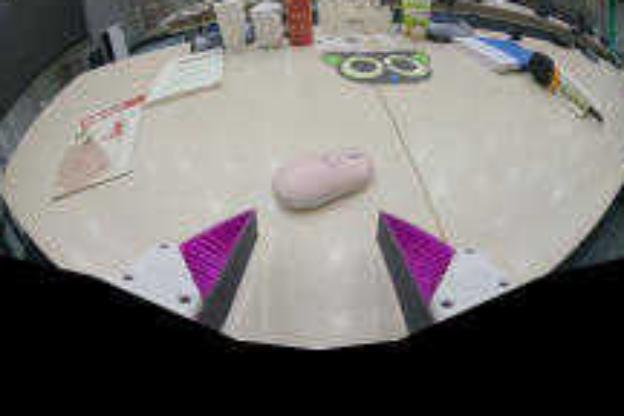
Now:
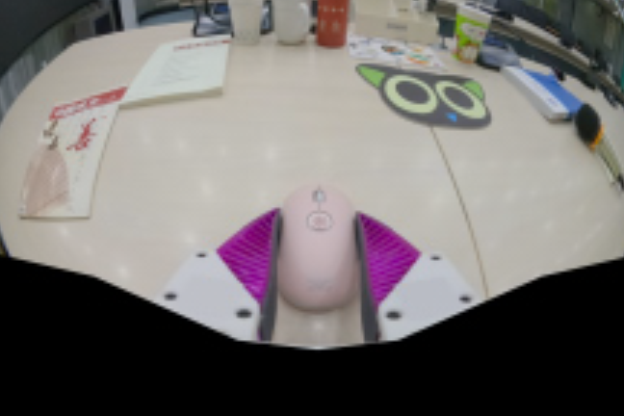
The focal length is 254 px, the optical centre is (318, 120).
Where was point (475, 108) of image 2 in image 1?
[417, 69]
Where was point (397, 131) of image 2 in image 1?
[347, 90]
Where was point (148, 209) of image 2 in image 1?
[177, 156]
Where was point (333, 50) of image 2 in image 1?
[304, 47]
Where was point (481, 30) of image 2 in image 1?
[423, 10]
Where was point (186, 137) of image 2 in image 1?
[200, 114]
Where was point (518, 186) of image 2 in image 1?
[452, 116]
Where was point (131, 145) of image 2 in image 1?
[159, 126]
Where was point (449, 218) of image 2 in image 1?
[384, 135]
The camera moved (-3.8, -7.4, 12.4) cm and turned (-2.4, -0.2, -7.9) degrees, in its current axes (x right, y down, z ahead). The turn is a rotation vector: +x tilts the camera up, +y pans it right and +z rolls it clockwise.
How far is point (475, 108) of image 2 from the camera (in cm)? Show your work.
Match in image 1: (417, 69)
Lens distortion: too large to triangulate
Depth by eye ≈ 35.7 cm
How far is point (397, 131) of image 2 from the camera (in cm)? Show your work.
Match in image 1: (347, 90)
Lens distortion: small
With the camera's turn undone = (347, 90) rotated by (2.4, 0.2, 7.9) degrees = (353, 84)
Shift in y = 84 − 131 = -47 px
Pixels from centre = 84 − 120 = -36 px
Depth = (focal length × move down − pixels from centre × move ahead) ÷ shift = (254 × (-7.4) − (-36) × 12.4) ÷ (-47) = (-1879.6 − (-446.4)) ÷ (-47) = -1433.2 ÷ (-47) = 30.5 cm
